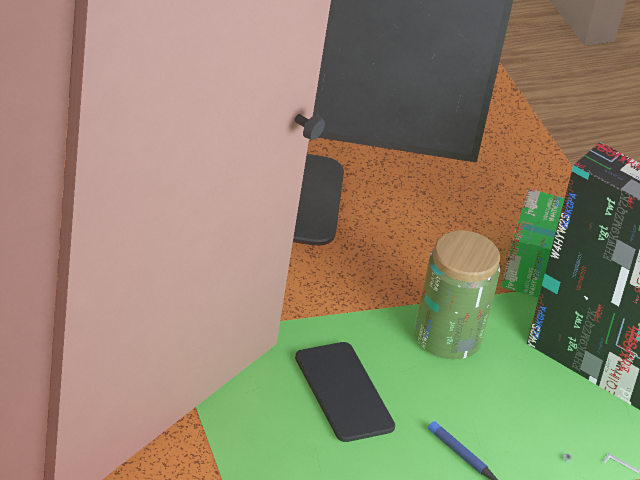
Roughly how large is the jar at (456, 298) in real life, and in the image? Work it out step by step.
Actual size ≈ 15.5 cm
Opposite edges: (442, 357), (472, 232)
Size in pixels = sqrt((472 - 442)^2 + (357 - 232)^2) = 129 px
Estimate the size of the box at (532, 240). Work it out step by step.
Actual size ≈ 12.8 cm
Opposite edges: (519, 291), (545, 193)
Size in pixels = sqrt((545 - 519)^2 + (291 - 193)^2) = 101 px
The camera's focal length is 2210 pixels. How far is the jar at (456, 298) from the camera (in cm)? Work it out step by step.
Depth = focal length * actual size / size in pixels = 2210 * 15.5 / 129 = 265.5 cm
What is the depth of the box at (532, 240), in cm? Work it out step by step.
Depth = focal length * actual size / size in pixels = 2210 * 12.8 / 101 = 280.1 cm
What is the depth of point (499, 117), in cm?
299.7
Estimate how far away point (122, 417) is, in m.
2.37
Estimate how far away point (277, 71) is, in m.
2.26
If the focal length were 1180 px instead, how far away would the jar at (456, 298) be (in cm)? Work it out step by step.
Depth = focal length * actual size / size in pixels = 1180 * 15.5 / 129 = 141.8 cm
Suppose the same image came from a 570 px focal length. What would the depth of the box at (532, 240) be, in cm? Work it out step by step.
Depth = focal length * actual size / size in pixels = 570 * 12.8 / 101 = 72.2 cm
